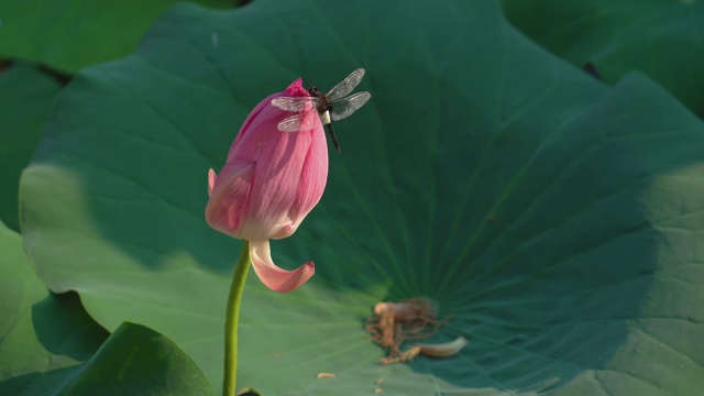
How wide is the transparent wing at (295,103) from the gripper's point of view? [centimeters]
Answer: 0.8 centimetres
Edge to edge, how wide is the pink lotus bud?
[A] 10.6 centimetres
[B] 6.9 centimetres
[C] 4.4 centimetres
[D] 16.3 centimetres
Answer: B
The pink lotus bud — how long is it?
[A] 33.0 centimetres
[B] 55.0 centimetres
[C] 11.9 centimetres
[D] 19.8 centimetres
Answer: C
